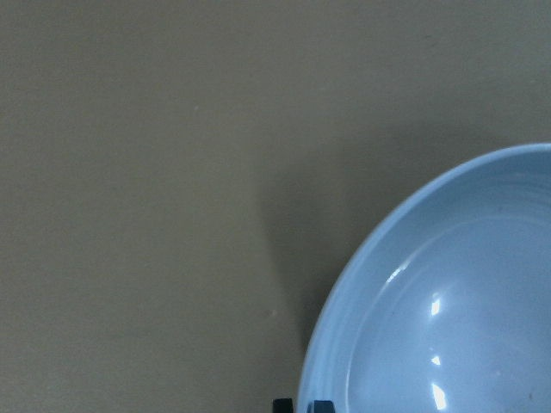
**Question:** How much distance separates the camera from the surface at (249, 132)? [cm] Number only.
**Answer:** 15.9

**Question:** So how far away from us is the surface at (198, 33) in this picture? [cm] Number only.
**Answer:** 15.3

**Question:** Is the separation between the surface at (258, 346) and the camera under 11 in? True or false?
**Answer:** True

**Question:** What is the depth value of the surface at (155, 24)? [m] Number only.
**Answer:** 0.151

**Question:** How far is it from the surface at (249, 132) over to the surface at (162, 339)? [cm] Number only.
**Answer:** 9.1

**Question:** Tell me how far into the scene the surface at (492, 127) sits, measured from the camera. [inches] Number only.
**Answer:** 6.7

